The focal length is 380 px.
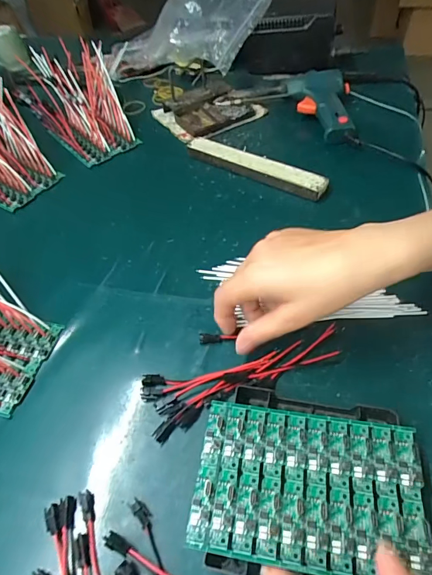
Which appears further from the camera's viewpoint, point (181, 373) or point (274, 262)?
point (181, 373)

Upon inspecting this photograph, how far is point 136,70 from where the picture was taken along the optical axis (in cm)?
68.4

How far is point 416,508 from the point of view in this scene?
0.227m

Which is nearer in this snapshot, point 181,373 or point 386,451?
point 386,451

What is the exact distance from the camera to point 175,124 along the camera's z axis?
1.915 ft

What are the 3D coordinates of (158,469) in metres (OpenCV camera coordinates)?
(-0.042, 0.133, 0.276)

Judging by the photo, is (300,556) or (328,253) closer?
(300,556)

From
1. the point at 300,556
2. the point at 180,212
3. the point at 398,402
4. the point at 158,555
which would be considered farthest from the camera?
the point at 180,212

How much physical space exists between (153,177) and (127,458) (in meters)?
0.355

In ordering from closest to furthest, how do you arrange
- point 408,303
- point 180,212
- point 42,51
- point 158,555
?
point 158,555
point 408,303
point 180,212
point 42,51

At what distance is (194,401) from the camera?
300mm

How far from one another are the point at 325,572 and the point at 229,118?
0.560 meters

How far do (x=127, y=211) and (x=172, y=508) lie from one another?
33.2 cm

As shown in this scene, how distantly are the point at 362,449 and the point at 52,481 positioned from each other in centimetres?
21.9

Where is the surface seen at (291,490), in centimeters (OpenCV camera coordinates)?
(4.8, 12.9, 23.8)

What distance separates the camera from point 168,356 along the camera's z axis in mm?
333

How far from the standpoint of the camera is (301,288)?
268mm

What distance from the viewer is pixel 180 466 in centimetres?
27.8

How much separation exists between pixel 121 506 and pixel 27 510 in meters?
0.066

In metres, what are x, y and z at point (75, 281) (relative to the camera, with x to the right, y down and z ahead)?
(-0.149, -0.007, 0.400)

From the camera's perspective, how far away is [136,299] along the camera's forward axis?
378mm

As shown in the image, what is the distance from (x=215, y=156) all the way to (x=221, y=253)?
16.9cm

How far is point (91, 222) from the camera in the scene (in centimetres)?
45.8
